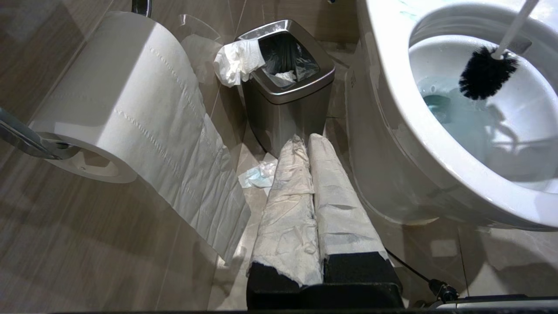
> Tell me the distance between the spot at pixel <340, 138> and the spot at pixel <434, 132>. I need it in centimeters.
around 52.5 centimeters
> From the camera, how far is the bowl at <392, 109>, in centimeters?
around 42.2 centimeters
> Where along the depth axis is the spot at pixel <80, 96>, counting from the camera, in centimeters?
around 15.6 centimeters
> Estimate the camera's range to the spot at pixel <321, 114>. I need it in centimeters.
around 69.6 centimeters
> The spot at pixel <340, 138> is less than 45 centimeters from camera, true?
no
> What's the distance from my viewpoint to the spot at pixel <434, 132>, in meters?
around 0.384 meters
